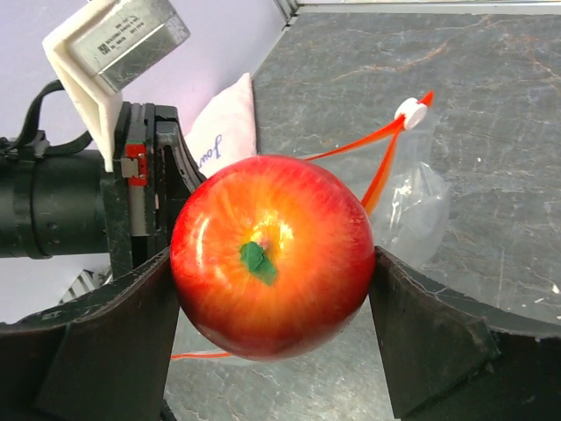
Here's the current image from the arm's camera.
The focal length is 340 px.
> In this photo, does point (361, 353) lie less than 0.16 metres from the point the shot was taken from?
Nope.
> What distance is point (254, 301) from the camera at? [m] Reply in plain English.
Around 0.102 metres.
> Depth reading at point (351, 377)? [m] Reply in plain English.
Its depth is about 0.361 metres.
